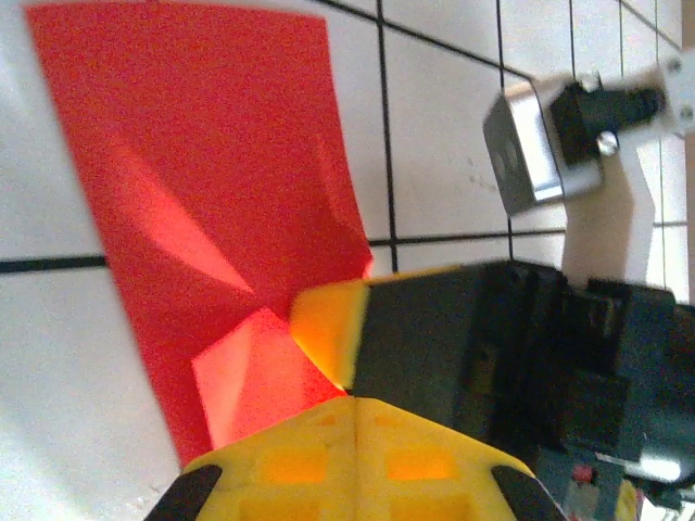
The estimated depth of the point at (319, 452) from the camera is 70mm.
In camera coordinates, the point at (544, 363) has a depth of 120mm.
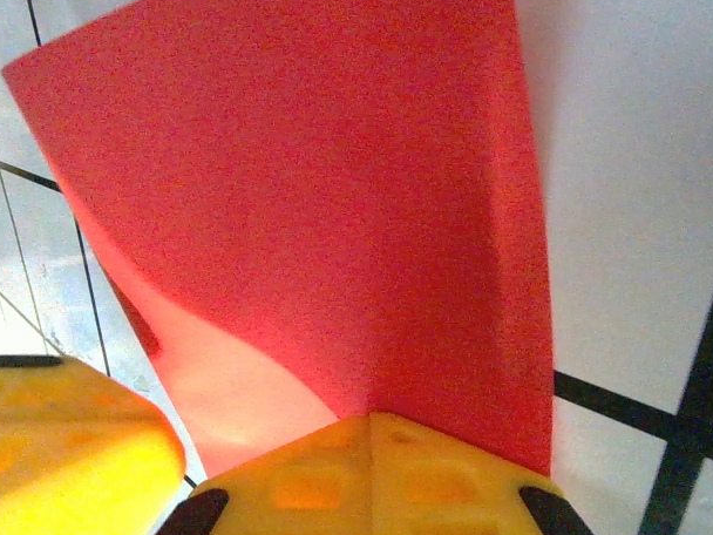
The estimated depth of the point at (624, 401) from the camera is 60mm.
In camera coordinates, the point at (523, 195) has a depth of 60mm.
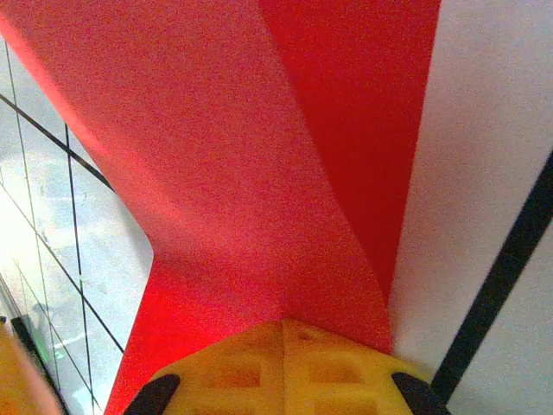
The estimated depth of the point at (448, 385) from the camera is 65mm.
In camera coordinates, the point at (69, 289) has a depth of 248mm.
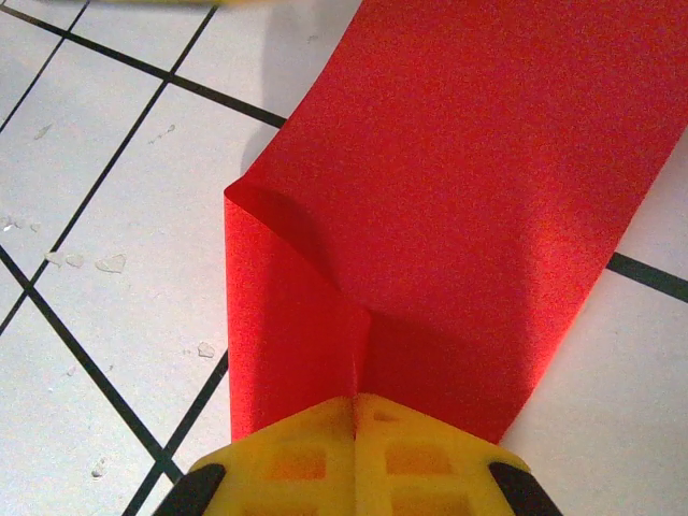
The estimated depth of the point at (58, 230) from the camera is 169mm.
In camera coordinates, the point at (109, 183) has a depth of 165mm.
